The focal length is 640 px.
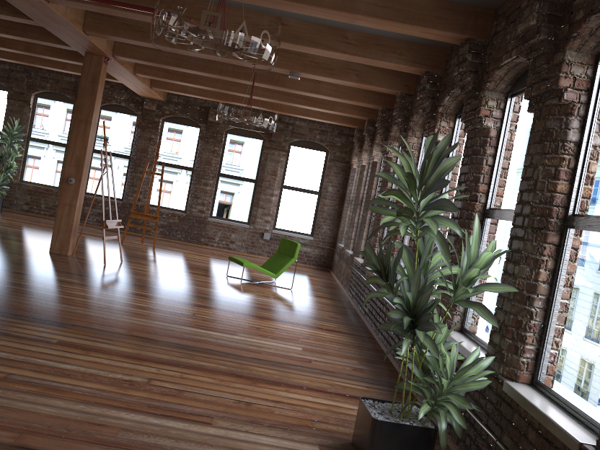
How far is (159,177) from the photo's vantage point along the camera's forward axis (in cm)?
1461

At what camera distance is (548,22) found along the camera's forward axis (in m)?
3.91

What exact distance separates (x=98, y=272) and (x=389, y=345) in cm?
418

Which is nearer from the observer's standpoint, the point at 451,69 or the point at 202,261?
the point at 451,69

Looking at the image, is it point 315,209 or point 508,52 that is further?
point 315,209

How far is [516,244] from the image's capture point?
4089 mm

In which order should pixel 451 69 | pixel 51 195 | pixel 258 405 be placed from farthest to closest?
pixel 51 195, pixel 451 69, pixel 258 405

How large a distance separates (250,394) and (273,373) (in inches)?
27.5

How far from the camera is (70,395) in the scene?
415cm

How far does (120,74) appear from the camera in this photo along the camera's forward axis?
11222 millimetres

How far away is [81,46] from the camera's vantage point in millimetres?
9052

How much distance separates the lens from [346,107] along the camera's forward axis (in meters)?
11.2

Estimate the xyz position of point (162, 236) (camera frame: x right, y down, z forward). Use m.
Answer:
(-3.13, 0.27, 14.52)

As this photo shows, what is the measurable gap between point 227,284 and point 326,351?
11.4 ft

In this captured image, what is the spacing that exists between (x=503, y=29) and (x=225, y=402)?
3549 mm

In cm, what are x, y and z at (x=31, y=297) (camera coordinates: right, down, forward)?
(-279, 75, 660)

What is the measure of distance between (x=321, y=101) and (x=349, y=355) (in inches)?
223

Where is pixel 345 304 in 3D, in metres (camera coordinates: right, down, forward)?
(0.71, 1.26, 10.16)

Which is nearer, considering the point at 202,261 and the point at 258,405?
the point at 258,405

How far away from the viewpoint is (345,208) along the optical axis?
560 inches

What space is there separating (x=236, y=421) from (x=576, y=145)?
9.06 feet

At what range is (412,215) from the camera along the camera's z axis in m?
3.81

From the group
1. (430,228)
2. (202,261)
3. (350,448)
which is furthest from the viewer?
(202,261)
